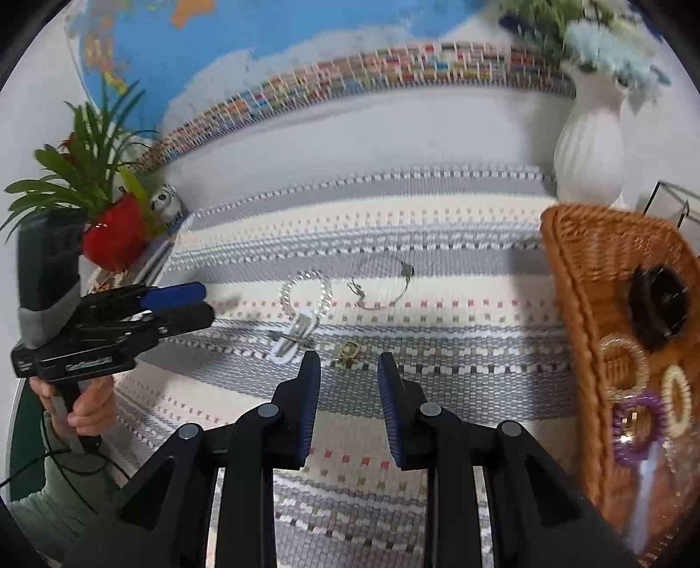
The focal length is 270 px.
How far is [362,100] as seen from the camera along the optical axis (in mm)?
286

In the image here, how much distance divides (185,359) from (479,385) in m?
0.279

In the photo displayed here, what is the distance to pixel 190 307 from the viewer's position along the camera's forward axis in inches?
6.35

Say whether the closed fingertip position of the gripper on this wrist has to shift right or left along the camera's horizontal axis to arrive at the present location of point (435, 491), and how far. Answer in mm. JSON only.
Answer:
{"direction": "right", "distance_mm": 19}

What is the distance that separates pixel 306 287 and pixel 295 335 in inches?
2.12

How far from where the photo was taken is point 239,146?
376 mm

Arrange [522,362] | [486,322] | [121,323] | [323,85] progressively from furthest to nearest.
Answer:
[323,85], [486,322], [522,362], [121,323]

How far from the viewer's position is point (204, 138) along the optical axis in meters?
0.371

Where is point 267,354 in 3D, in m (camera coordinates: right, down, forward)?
(-0.071, 0.056, 0.223)

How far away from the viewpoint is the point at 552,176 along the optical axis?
259 millimetres

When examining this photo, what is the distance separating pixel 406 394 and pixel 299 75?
0.378 m

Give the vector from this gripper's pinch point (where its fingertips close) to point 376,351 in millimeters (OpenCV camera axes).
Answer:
(19, 9, 70)

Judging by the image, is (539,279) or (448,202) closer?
(539,279)

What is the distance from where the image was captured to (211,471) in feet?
0.198

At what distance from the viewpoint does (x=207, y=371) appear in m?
0.228

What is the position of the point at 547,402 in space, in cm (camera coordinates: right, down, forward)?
(13.3, 7.5, 13.3)

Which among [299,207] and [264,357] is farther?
[299,207]

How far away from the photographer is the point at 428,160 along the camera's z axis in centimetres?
32.9

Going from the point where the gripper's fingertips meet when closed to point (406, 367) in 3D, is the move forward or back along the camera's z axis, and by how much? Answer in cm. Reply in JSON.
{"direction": "forward", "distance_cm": 5.5}

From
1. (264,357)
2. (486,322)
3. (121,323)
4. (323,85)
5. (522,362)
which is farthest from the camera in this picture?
(323,85)

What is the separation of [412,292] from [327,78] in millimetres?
291

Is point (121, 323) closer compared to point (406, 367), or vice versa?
point (121, 323)

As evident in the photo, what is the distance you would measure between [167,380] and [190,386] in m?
0.042

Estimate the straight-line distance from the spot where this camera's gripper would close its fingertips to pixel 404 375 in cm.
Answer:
6.8

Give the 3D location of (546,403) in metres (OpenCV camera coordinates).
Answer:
(0.132, 0.076, 0.133)

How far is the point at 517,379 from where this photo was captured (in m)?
0.151

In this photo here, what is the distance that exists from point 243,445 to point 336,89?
0.376m
